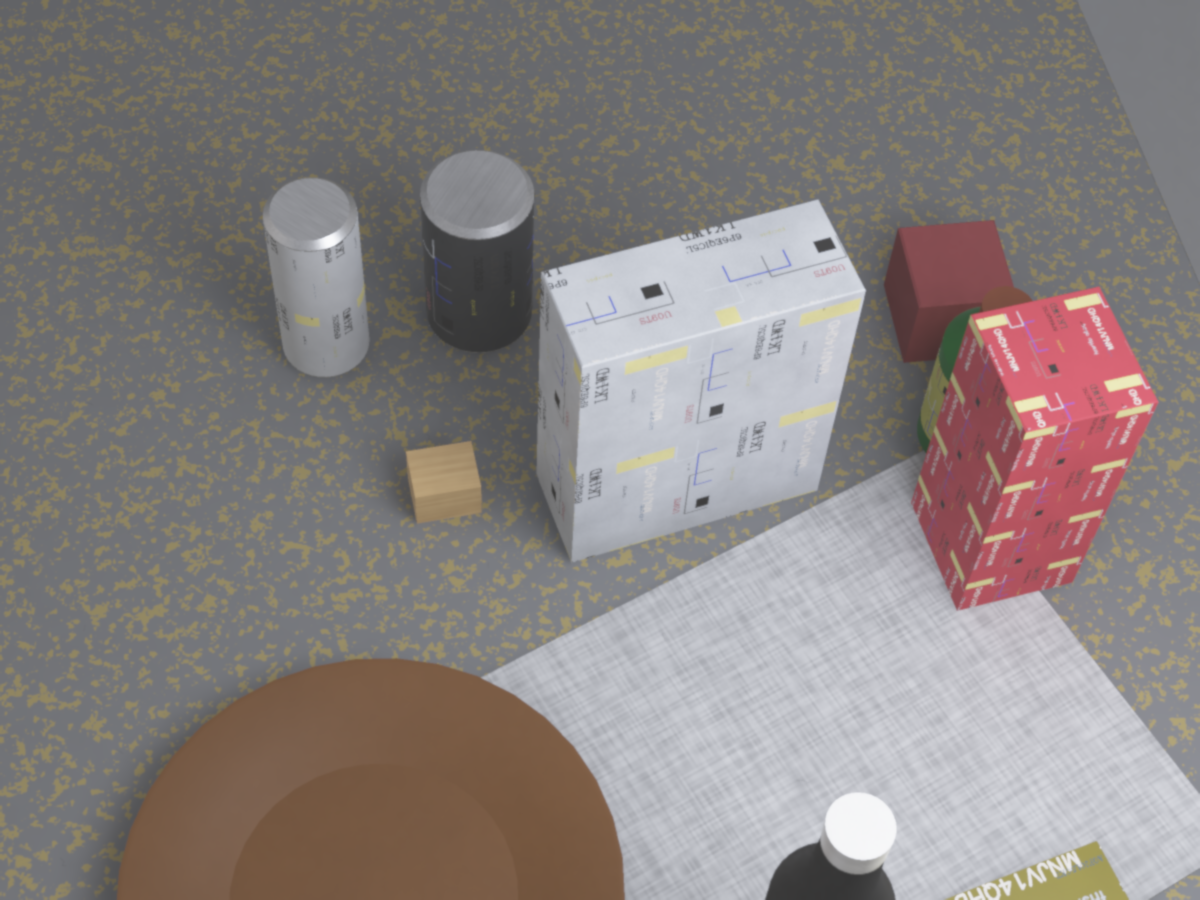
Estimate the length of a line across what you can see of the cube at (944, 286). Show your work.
Real span ~ 7.9 cm
Edge pixels: (888, 301), (1008, 271)
Span in the image = sqrt((1008 - 888)**2 + (301 - 271)**2) = 124 px
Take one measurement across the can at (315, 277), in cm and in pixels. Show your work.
Real span ~ 5.2 cm
Edge pixels: (273, 283), (362, 271)
Span in the image = sqrt((362 - 273)**2 + (283 - 271)**2) = 90 px
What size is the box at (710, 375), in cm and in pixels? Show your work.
Real span ~ 18.5 cm
Edge pixels: (538, 421), (853, 339)
Span in the image = sqrt((853 - 538)**2 + (421 - 339)**2) = 325 px
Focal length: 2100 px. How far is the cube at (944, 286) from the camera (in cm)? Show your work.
Depth = focal length * real span / span in the image = 2100 * 7.9 / 124 = 133.8 cm
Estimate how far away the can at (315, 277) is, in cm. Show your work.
Depth = focal length * real span / span in the image = 2100 * 5.2 / 90 = 121.3 cm
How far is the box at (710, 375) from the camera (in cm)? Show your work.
Depth = focal length * real span / span in the image = 2100 * 18.5 / 325 = 119.5 cm
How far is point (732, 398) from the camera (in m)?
1.13
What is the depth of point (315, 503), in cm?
123.6
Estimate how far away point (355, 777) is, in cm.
113.7
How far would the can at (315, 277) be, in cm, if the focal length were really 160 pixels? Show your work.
Depth = focal length * real span / span in the image = 160 * 5.2 / 90 = 9.2 cm
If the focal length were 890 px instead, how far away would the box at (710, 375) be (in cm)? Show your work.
Depth = focal length * real span / span in the image = 890 * 18.5 / 325 = 50.7 cm
